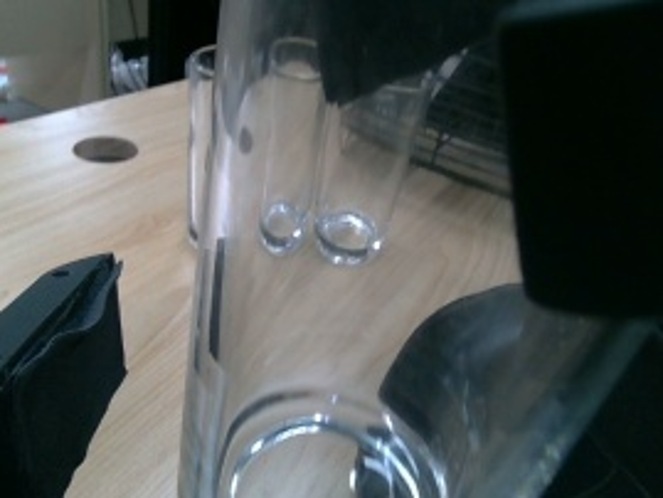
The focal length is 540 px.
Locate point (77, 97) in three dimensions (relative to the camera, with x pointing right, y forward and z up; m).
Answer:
(-0.941, 1.905, 0.563)

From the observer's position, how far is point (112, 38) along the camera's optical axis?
1.765 m

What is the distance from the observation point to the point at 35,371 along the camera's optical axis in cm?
6.7

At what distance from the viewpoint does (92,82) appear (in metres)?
1.839

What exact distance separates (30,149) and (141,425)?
27.2cm

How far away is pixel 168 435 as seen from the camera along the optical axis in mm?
210

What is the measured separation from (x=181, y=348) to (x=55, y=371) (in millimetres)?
183

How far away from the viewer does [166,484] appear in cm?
19.2

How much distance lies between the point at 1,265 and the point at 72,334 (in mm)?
242

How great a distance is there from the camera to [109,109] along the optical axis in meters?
0.469

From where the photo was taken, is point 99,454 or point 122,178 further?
point 122,178

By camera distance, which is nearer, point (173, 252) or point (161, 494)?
point (161, 494)

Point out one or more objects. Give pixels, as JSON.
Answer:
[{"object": "glass", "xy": [304, 267]}]

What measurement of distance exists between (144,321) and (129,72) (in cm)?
218.0

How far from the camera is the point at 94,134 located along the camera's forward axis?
1.389 ft

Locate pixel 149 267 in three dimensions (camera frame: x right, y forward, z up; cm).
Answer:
(-10.3, 29.4, -1.0)

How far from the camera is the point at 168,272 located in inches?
11.63
